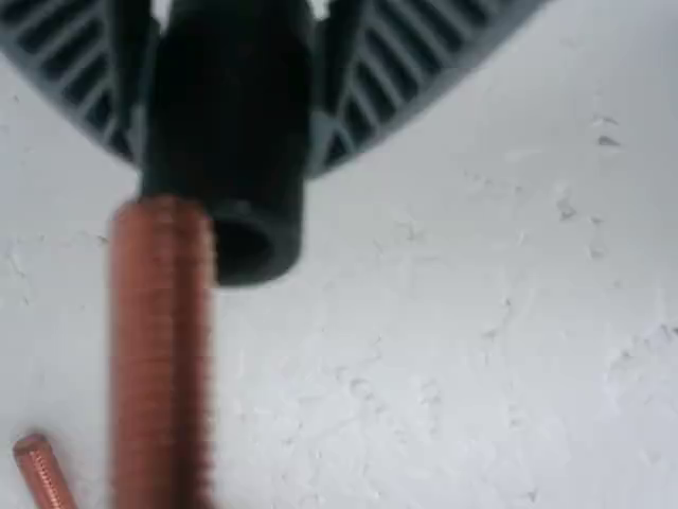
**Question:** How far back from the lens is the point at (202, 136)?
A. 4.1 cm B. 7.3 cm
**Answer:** B

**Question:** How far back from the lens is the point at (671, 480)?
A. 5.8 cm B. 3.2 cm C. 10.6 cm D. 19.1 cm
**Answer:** D

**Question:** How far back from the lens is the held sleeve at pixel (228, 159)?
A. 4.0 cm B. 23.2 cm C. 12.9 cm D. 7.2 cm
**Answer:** D

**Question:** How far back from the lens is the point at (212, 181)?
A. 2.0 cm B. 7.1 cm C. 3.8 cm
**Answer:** B

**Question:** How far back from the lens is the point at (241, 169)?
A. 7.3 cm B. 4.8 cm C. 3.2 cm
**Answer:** A

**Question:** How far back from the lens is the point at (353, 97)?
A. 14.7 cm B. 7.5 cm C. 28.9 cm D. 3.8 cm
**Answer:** B

